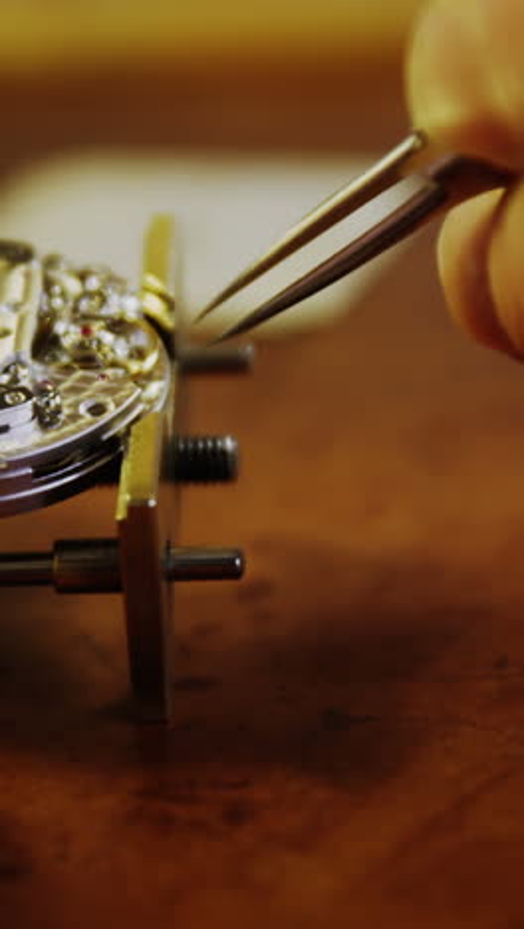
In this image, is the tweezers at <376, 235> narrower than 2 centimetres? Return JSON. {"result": true}
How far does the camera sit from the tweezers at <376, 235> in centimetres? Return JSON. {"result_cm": 22.5}
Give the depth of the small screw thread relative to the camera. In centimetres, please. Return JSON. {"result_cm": 25.1}
